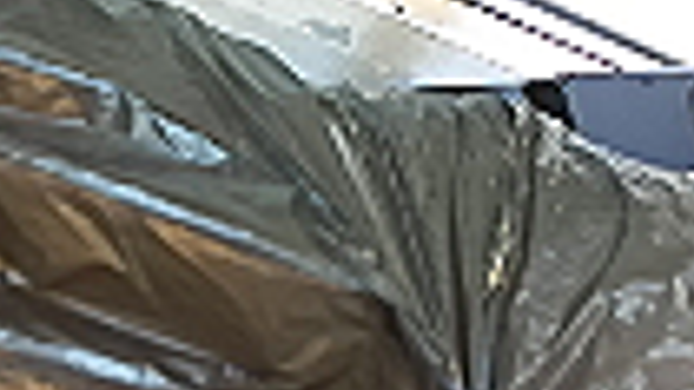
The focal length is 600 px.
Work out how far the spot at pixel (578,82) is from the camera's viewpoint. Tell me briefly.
28.0 inches, roughly.
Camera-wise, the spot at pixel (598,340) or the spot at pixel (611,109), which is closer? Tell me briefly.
The nearer one is the spot at pixel (598,340).
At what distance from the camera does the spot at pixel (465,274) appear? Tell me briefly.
5.2 inches.
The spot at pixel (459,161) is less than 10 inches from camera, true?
yep
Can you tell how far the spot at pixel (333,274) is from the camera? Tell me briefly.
The depth is 4.8 inches.
